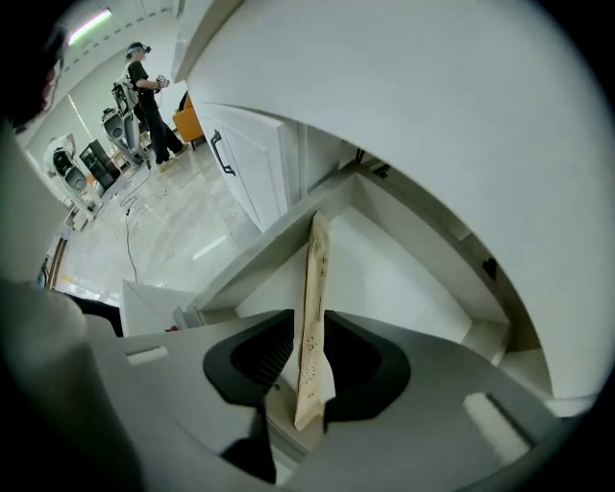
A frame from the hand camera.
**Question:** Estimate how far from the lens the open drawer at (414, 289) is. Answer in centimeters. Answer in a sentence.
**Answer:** From the lens, the open drawer at (414, 289) is about 16 centimeters away.

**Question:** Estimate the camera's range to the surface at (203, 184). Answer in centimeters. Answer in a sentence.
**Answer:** In camera coordinates, the surface at (203, 184) has a depth of 105 centimeters.

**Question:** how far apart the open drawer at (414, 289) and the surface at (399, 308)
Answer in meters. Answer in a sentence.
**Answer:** The vector from the open drawer at (414, 289) to the surface at (399, 308) has a length of 0.03 meters.

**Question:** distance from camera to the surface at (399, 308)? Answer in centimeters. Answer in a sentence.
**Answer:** The camera sees the surface at (399, 308) at a depth of 16 centimeters.

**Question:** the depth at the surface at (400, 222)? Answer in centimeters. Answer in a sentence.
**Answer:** The surface at (400, 222) lies at roughly 16 centimeters from the camera.

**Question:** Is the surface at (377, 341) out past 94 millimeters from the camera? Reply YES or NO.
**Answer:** NO

